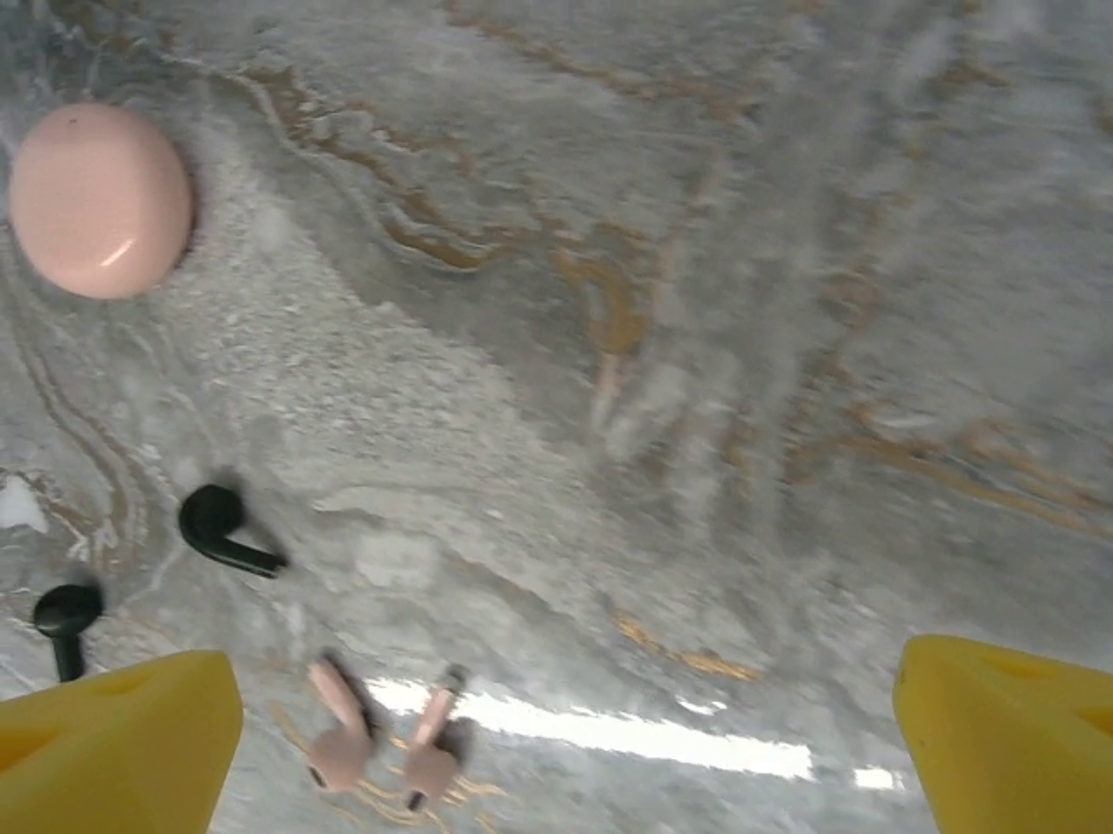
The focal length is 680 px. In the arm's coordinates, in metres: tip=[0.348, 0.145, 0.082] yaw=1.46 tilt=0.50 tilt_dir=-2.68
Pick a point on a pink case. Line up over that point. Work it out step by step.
Pink case: pixel (99, 198)
Where the gripper would land: (646, 558)
Error right in the picture: about -0.135 m
Error up in the picture: about 0.089 m
Picture right, in the arm's axes = (cos(yaw), sin(yaw)) = (cos(1.46), sin(1.46)) = (0.111, 0.994)
Picture up, in the arm's axes = (-sin(yaw), cos(yaw)) = (-0.994, 0.111)
Move = error right * picture right + error up * picture up = -0.135 * (0.111, 0.994) + 0.089 * (-0.994, 0.111) = (-0.103, -0.124) m
Target = tip + move = (0.348, 0.145) + (-0.103, -0.124) = (0.245, 0.021) m
Length of the move = sqrt((-0.103)^2 + (-0.124)^2) = 0.161 m
Already lined up (within 0.02 m)? 0.161 >= 0.02, so no
